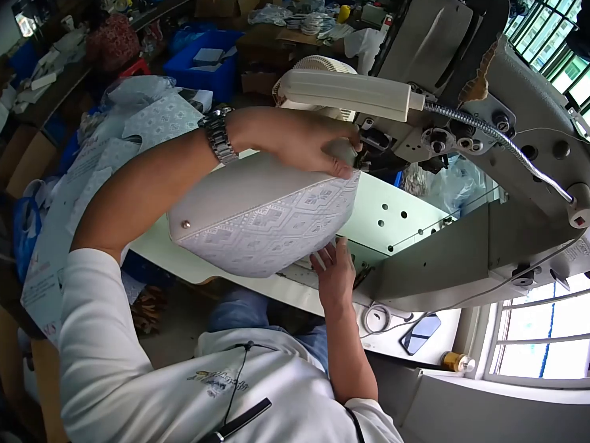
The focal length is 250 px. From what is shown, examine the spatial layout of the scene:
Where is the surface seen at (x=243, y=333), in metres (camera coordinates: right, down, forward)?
(-0.135, 0.284, 0.570)

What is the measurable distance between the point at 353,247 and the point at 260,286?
314 millimetres

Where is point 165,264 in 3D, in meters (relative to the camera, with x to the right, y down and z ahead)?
(-0.666, 0.212, 1.110)

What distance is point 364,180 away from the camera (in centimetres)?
83.7

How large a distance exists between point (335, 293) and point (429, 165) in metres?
0.291

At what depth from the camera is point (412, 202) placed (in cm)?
83.8

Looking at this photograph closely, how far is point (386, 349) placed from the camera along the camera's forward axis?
0.641 m

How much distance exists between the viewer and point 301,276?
694 millimetres

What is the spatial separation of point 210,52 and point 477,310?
98.86 inches

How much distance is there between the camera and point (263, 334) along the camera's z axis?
1.897 ft

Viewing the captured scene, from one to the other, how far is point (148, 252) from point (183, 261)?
19.7 cm

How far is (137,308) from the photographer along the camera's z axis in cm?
106.5

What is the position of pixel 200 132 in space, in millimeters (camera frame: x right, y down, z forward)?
(-88, -83, 205)

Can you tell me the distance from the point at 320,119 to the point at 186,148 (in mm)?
143

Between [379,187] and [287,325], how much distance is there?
2.720 ft

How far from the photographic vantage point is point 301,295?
0.678 metres

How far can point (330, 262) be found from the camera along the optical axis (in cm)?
55.3

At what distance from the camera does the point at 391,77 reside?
5.86 inches
